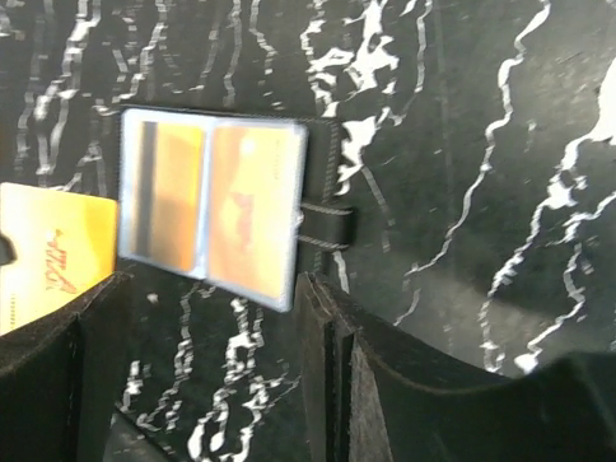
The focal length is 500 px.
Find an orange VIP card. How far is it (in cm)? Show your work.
Location: (59, 232)
Endpoints: (16, 259), (115, 260)
Span in pixels = sqrt((115 - 16)^2 + (260 - 259)^2) = 99 px
Real span ≈ 4.9 cm
Depth = focal length * real span / span in pixels = 500 * 4.9 / 99 = 24.7 cm
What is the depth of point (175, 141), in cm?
29.3
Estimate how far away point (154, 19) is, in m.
0.307
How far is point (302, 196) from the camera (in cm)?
25.6
